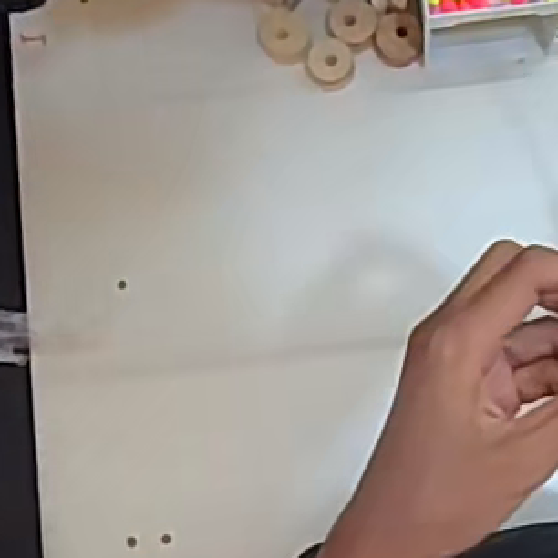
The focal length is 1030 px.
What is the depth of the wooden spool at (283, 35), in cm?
71.1
